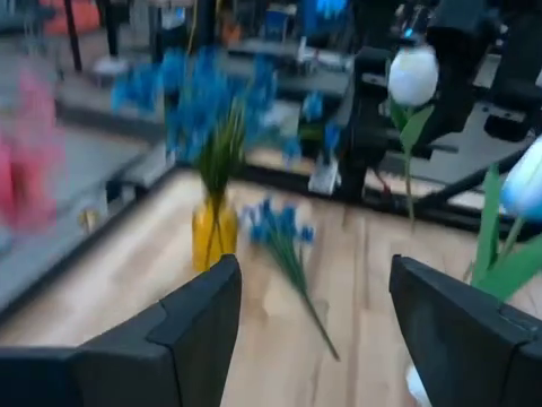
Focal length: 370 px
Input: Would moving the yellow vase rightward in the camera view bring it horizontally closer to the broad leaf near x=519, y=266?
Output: yes
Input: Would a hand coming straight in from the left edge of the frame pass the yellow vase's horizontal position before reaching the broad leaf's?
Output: yes
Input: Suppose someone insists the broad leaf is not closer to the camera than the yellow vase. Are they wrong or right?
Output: wrong
